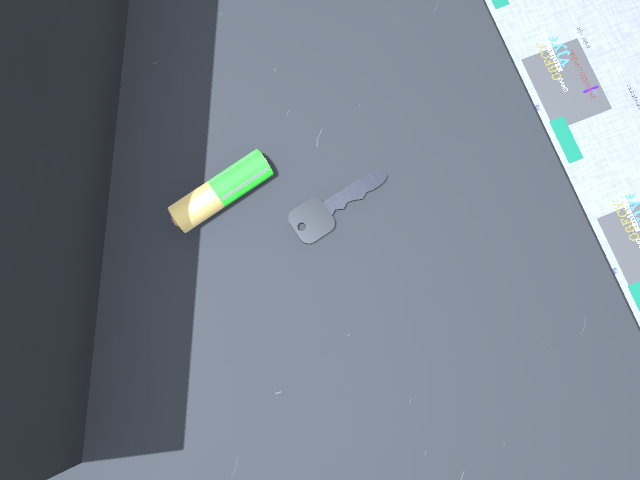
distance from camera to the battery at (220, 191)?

roughly 29.1 cm

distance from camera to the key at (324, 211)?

roughly 30.1 cm

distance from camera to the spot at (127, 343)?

roughly 29.4 cm

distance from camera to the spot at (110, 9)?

roughly 29.7 cm

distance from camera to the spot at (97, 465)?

roughly 28.6 cm

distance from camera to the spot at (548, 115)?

roughly 124.6 cm

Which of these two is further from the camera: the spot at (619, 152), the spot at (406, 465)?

the spot at (619, 152)

